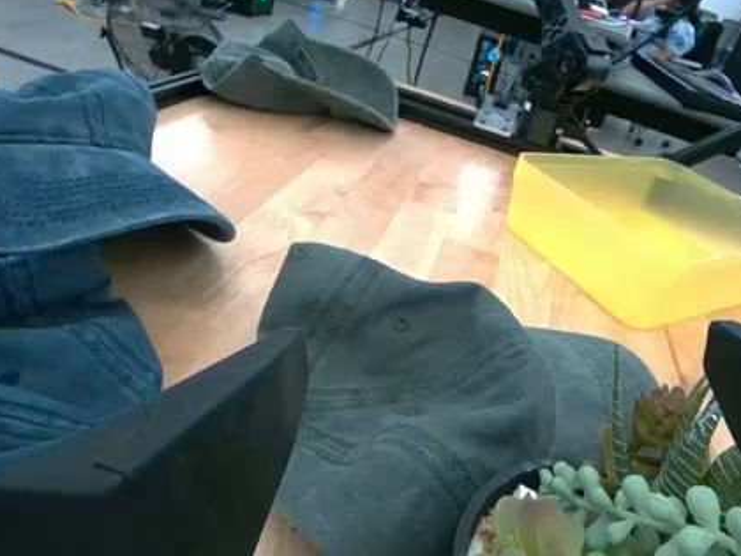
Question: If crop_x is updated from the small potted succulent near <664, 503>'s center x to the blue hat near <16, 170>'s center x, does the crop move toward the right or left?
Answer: left

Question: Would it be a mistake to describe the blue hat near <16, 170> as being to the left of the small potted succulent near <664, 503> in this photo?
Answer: no

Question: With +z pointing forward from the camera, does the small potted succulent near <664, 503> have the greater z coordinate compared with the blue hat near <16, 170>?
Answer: no

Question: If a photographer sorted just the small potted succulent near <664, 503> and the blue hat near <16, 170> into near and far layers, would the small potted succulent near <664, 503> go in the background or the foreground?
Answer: the foreground

